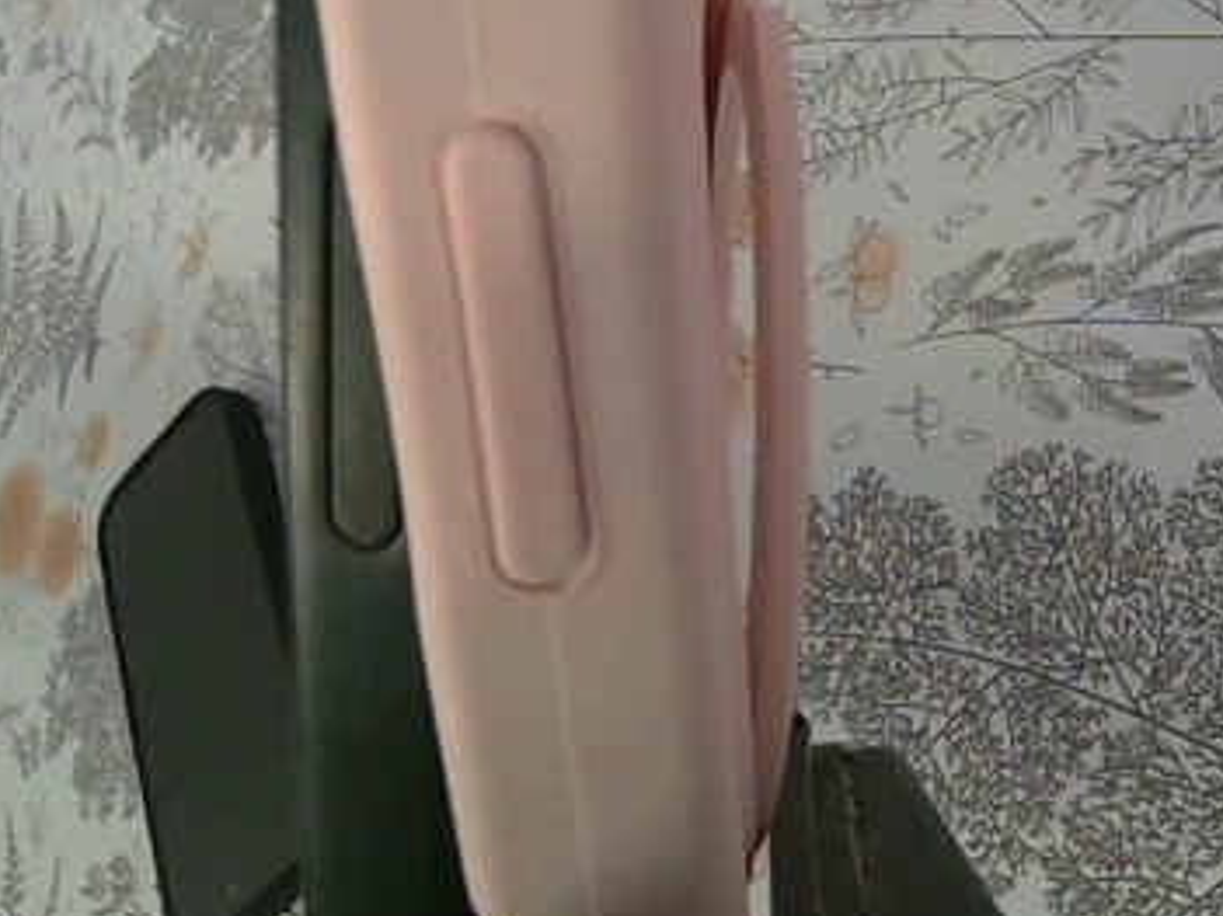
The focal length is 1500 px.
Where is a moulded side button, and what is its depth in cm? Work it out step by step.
Pixel: (510, 353)
Edge pixels: (485, 120), (548, 589)
Apparent size = √((548 - 485)² + (589 - 120)²) = 473 px
True size ≈ 1.8 cm
Distance = focal length · true size / apparent size = 1500 · 1.8 / 473 = 5.7 cm
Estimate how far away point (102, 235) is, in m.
0.548
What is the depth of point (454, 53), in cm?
5.1
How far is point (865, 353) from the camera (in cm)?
30.6
